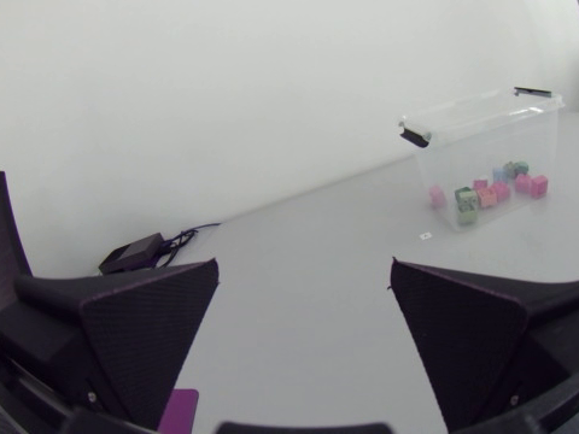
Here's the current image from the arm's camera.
Depth of the spot at pixel column 411, row 104 from the viewer?
A. 26 cm B. 16 cm C. 42 cm D. 67 cm
D
What's the camera's distance to the container at column 483, row 130?
A. 4 cm B. 7 cm C. 27 cm D. 14 cm
C
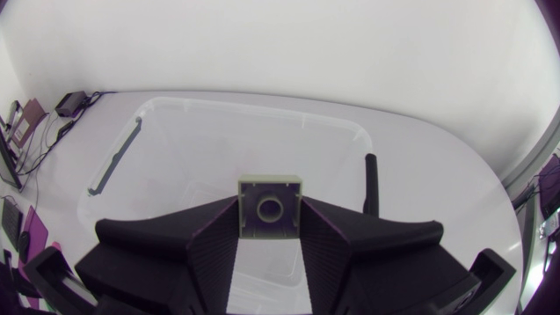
Depth of the spot at pixel column 381, row 18 from the viewer?
A. 14 cm B. 30 cm C. 9 cm D. 20 cm
B
What's the camera's distance to the pale green brick at column 270, row 197?
A. 10 cm B. 15 cm
A
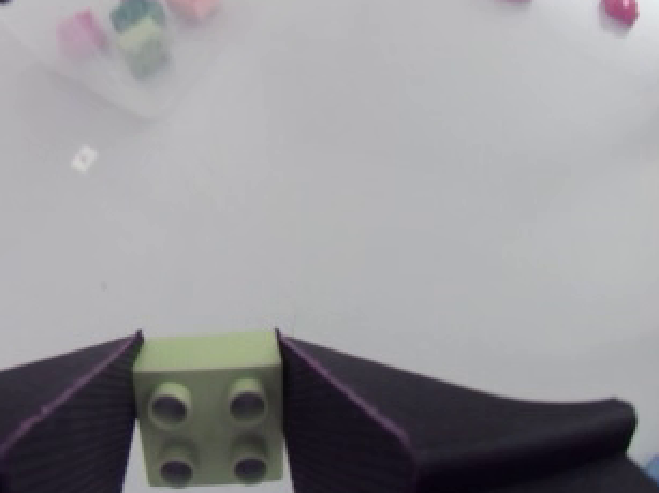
Depth of the pale green duplo brick at column 209, row 419 from the viewer?
A. 20 cm B. 14 cm C. 9 cm D. 6 cm
C
What's the camera's distance to the spot at pixel column 411, row 56?
A. 24 cm B. 16 cm C. 35 cm
C
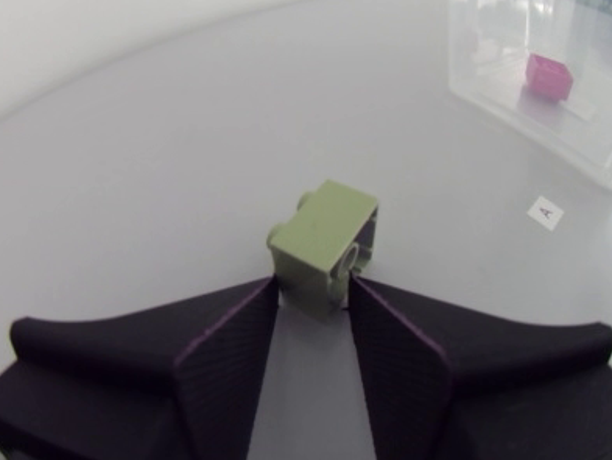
Depth of the light green brick at column 327, row 240 from the viewer?
A. 9 cm B. 26 cm C. 16 cm D. 6 cm
A
What's the camera's distance to the spot at pixel column 337, row 130?
A. 36 cm B. 71 cm C. 19 cm
C
